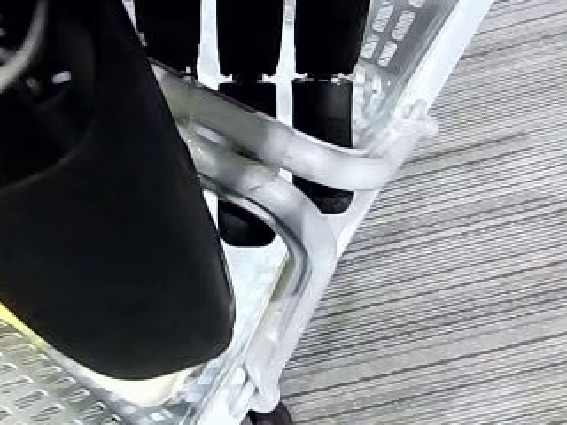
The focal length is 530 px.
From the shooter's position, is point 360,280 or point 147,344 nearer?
point 147,344

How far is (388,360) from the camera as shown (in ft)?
1.922

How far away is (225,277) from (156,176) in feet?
0.104

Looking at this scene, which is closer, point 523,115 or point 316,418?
point 316,418

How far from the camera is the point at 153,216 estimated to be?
0.235ft

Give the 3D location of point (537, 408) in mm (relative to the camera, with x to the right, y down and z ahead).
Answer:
(241, 185, 583)

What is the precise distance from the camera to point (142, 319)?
0.086 metres

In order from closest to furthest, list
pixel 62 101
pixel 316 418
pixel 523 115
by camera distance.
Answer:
pixel 62 101 → pixel 316 418 → pixel 523 115

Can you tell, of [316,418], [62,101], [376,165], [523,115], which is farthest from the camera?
[523,115]

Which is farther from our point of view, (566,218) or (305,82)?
(566,218)

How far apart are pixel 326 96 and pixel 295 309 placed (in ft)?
0.237

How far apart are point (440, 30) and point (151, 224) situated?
0.629 feet

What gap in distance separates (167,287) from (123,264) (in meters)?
0.010

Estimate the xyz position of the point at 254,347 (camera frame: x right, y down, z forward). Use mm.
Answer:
(-11, 47, 197)

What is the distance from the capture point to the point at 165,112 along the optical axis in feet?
0.221

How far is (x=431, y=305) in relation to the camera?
0.598m

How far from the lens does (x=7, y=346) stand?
337 millimetres

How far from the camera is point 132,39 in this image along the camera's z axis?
6.0 centimetres

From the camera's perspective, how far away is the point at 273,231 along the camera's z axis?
0.428ft

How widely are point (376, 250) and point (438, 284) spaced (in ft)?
0.230

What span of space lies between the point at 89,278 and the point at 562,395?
0.612 m

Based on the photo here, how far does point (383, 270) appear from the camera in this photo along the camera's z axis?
0.602m

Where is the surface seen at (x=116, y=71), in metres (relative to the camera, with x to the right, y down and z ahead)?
(-0.019, -0.016, 0.058)
